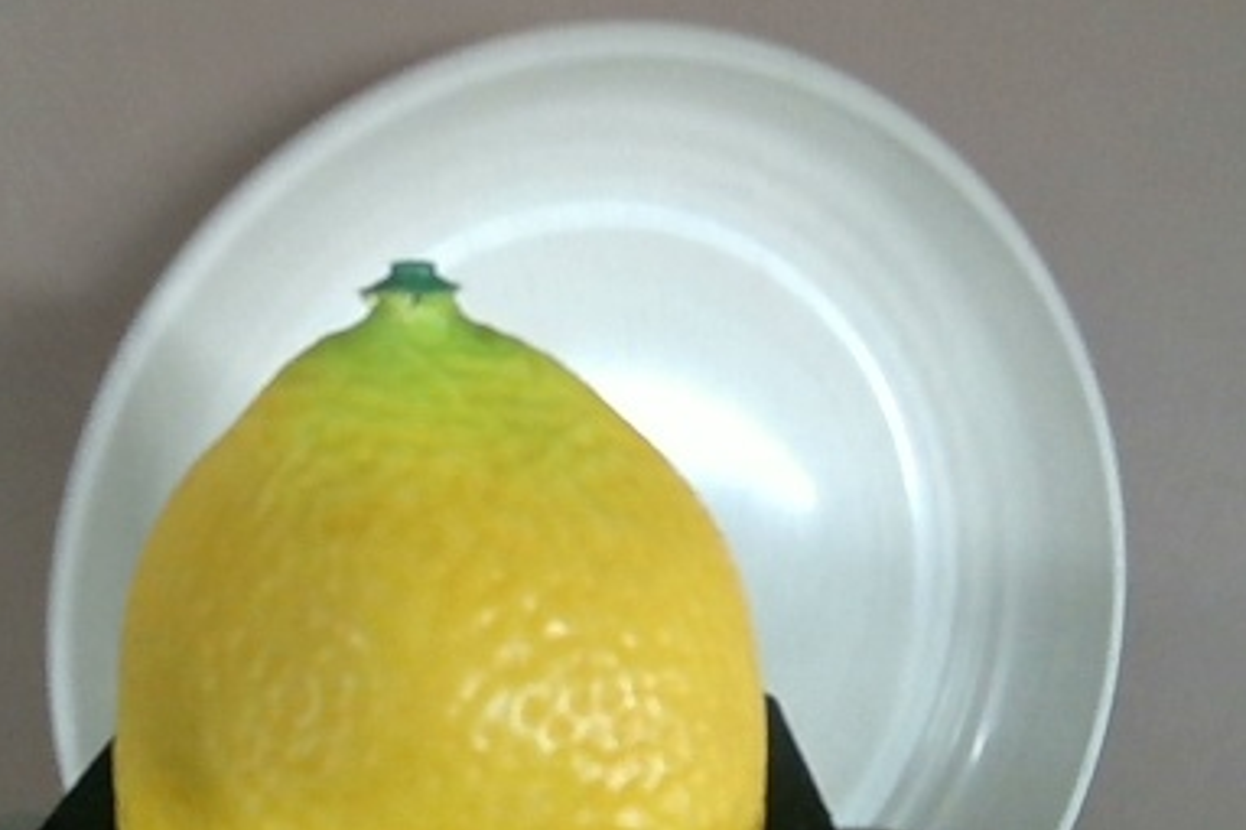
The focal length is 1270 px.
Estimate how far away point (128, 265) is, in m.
0.21
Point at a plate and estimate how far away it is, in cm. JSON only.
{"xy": [688, 209], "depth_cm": 23.5}
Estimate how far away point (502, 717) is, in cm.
10.0
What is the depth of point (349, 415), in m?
0.11
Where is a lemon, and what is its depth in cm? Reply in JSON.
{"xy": [444, 717], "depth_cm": 9.9}
